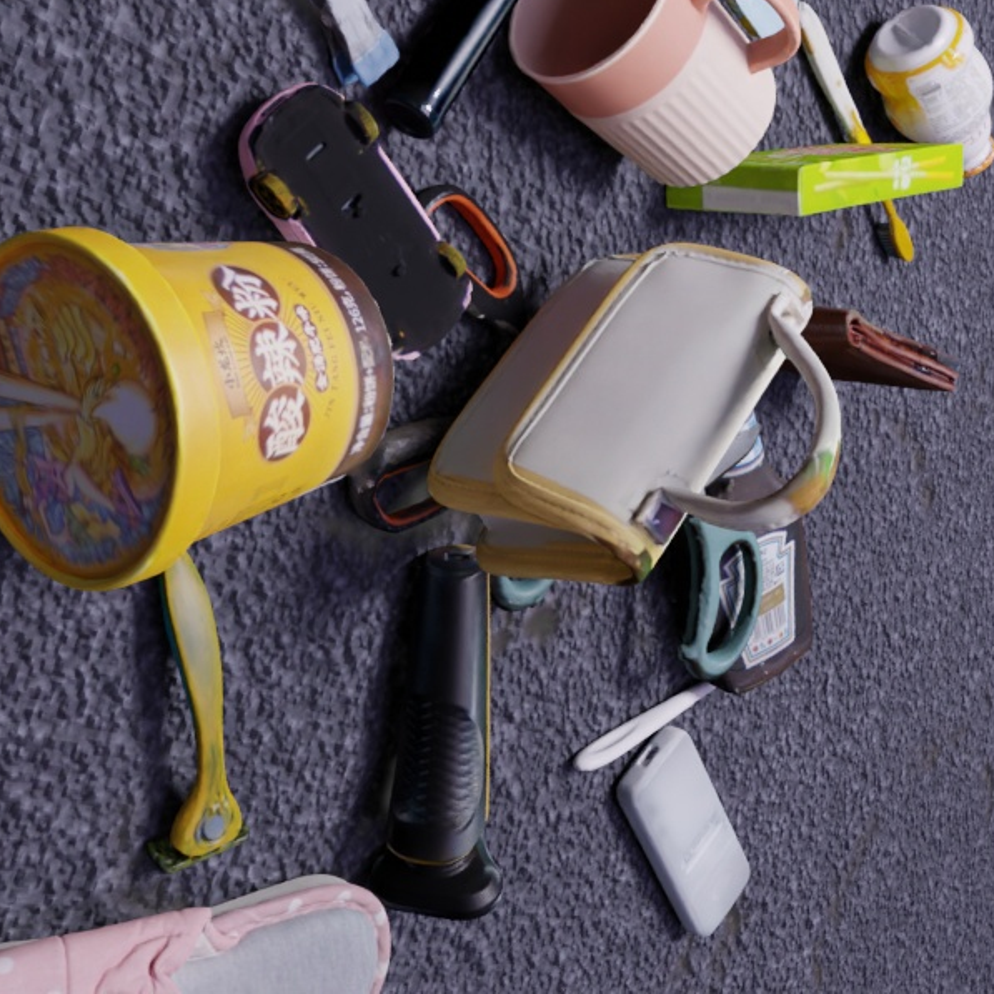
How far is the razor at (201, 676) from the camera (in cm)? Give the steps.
Edges: (187, 552), (173, 871)
Physical span parallel to the image plane ≈ 12.7 cm
Span in pixels = sqrt((187 - 173)^2 + (871 - 552)^2) = 319 px
Focal length ≈ 1530 px
Distance from the camera = focal length * physical span / span in pixels = 1530 * 12.7 / 319 = 60.9 cm
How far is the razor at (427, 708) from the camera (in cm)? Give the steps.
Edges: (434, 549), (434, 917)
Physical span parallel to the image plane ≈ 16.9 cm
Span in pixels = 917 - 549 = 368 px
Distance from the camera = focal length * physical span / span in pixels = 1530 * 16.9 / 368 = 70.3 cm
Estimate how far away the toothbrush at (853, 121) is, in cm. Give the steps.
Edges: (799, 2), (907, 261)
Physical span parallel to the image plane ≈ 16.3 cm
Span in pixels = sqrt((907 - 799)^2 + (261 - 2)^2) = 281 px
Distance from the camera = focal length * physical span / span in pixels = 1530 * 16.3 / 281 = 88.8 cm
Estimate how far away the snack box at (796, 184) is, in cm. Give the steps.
Edges: (665, 193), (963, 165)
Physical span parallel to the image plane ≈ 15.9 cm
Span in pixels = sqrt((963 - 665)^2 + (193 - 165)^2) = 299 px
Distance from the camera = focal length * physical span / span in pixels = 1530 * 15.9 / 299 = 81.4 cm
